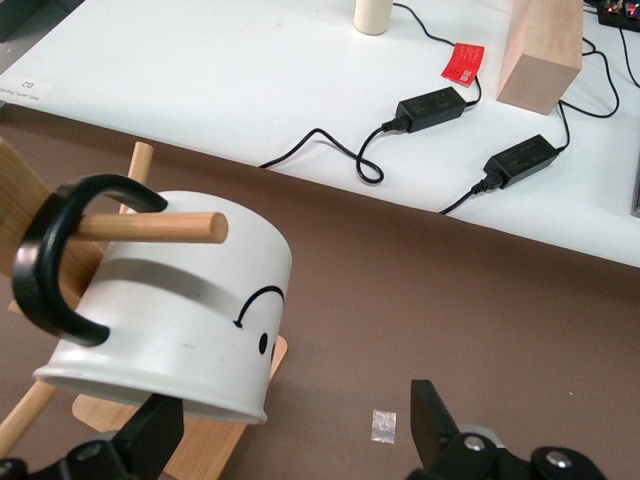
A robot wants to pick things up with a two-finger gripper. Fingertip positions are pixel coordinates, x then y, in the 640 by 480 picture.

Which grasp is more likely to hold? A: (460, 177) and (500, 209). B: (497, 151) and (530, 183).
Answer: B

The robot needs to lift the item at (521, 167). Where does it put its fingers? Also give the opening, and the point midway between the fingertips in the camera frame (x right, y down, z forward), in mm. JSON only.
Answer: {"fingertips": [[497, 149], [535, 184]], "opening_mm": 81, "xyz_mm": [298, -121, 597]}

